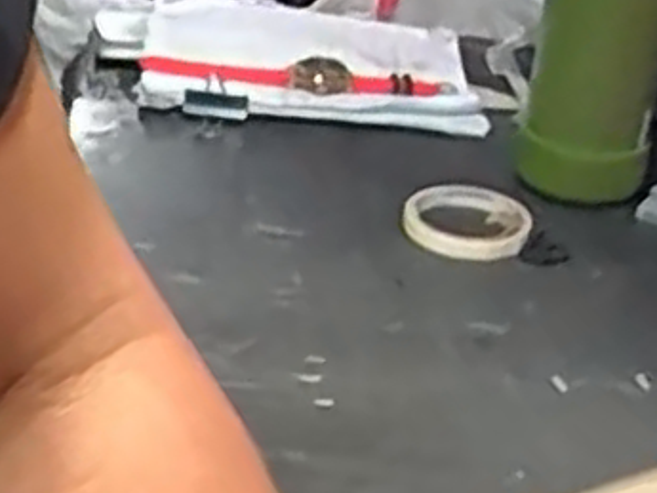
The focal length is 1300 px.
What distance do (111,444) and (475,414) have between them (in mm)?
443

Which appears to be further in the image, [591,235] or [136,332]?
[591,235]

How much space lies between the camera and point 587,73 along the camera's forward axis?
957 mm

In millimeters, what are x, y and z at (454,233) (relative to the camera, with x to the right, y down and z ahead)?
(85, -9, 889)

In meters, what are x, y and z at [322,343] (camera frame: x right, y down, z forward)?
(-0.003, 0.056, 0.749)

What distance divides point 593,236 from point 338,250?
189mm

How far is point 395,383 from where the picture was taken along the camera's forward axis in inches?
28.21

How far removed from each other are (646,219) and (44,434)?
73.7 centimetres

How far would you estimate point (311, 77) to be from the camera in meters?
1.125

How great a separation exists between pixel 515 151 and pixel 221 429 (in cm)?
72.6

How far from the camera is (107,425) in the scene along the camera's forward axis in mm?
295

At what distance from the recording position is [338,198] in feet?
3.113

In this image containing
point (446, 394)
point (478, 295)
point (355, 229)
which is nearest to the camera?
point (446, 394)

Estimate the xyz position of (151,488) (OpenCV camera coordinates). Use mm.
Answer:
(-40, 54, 292)

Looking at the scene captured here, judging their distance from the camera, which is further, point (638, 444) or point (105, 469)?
point (638, 444)

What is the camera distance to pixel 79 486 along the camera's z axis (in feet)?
0.959

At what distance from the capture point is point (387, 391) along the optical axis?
0.707m

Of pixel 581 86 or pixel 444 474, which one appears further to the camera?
pixel 581 86

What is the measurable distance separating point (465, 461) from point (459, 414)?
51 mm

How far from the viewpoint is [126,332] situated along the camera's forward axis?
30.7 centimetres

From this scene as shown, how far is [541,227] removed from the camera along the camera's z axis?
0.902 meters

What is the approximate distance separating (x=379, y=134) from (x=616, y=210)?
19.0 centimetres

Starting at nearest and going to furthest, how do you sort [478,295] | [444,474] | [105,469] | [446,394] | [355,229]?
[105,469] → [444,474] → [446,394] → [478,295] → [355,229]
